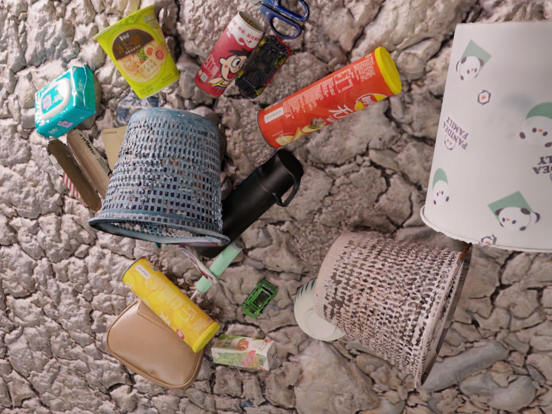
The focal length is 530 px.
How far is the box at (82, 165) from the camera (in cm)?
102.1
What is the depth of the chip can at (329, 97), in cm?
80.1
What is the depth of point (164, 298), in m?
1.015
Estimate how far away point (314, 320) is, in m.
0.925
